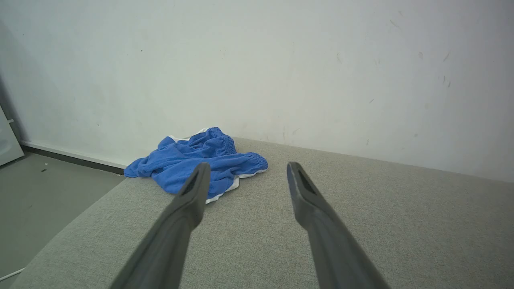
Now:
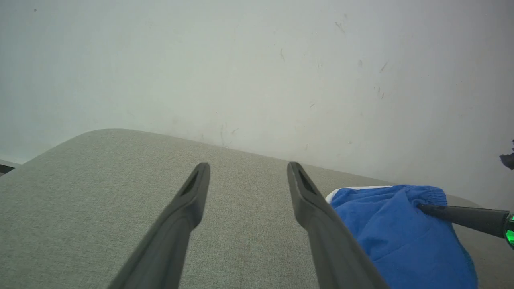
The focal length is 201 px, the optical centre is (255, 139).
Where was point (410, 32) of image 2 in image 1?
[472, 18]
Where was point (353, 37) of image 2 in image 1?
[410, 31]
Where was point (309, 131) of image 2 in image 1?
[369, 126]
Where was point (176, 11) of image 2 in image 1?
[243, 35]
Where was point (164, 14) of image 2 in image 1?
[234, 39]
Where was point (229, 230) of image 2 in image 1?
hidden
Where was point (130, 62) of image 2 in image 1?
[208, 80]
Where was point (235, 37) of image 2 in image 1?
[293, 49]
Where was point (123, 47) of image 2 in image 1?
[203, 69]
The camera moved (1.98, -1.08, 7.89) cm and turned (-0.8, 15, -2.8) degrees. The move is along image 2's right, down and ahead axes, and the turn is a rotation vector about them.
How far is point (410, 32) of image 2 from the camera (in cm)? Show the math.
Match in image 1: (472, 18)
Lens distortion: too large to triangulate
Depth by eye ≈ 47.3 cm
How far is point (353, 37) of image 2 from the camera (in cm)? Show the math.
Match in image 1: (410, 31)
Lens distortion: too large to triangulate
Depth by eye ≈ 48.4 cm
